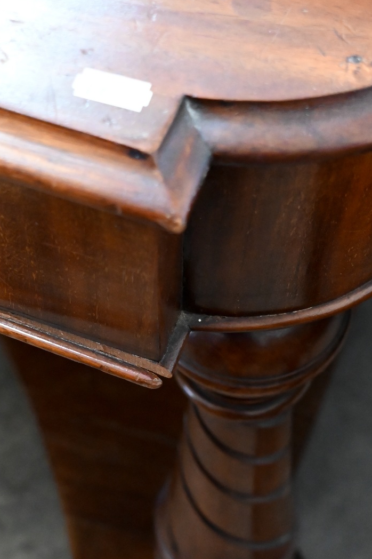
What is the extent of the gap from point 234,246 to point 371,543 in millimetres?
786

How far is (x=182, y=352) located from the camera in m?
0.53

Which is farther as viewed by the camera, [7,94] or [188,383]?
[188,383]

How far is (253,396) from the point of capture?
0.55 meters

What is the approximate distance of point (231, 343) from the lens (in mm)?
522

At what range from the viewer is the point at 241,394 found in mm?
543

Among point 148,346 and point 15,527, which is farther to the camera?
point 15,527

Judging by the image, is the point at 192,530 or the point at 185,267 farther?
the point at 192,530

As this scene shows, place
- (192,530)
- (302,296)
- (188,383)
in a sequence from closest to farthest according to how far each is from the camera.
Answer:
(302,296) < (188,383) < (192,530)

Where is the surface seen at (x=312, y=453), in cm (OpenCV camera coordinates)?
(18, 25, 114)

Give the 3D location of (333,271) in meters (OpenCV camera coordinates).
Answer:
(0.08, 0.00, 0.42)

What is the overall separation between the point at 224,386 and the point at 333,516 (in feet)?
2.04

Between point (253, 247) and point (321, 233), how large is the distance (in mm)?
33

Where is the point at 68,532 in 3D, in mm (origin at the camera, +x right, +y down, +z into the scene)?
(-149, 320, 1005)

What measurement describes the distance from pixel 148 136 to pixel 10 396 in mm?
935

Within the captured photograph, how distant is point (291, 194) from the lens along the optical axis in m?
0.36

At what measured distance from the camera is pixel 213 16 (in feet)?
1.29

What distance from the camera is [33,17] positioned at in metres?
0.39

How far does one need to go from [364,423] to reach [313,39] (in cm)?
88

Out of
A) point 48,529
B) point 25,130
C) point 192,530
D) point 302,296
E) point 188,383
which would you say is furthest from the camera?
point 48,529

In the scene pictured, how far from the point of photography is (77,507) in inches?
39.4

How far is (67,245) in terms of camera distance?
0.37 metres

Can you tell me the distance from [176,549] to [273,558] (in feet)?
0.33
